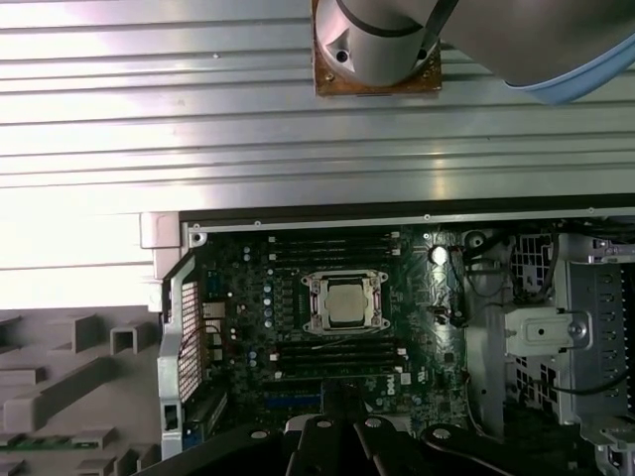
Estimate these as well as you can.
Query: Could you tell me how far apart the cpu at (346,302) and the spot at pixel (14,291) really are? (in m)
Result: 0.411 m
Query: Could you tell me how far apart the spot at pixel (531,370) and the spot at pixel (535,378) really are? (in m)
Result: 0.010 m
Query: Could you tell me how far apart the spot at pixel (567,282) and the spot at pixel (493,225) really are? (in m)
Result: 0.117 m
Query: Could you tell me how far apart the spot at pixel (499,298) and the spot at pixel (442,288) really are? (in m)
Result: 0.077 m
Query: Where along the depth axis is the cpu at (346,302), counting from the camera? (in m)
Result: 0.457 m
